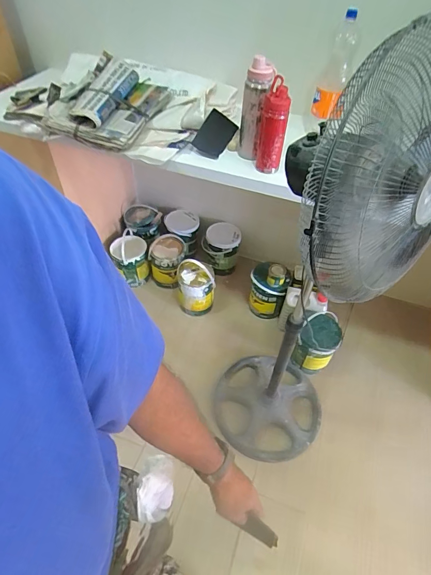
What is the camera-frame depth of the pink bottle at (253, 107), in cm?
101.4
